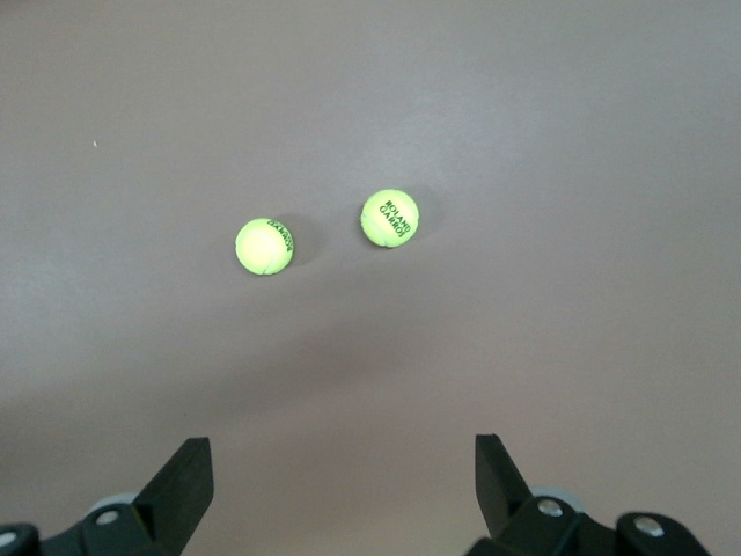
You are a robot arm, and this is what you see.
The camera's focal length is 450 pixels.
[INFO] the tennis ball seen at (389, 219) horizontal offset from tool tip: right by 3.3 cm
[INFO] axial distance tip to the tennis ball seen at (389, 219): 36.4 cm
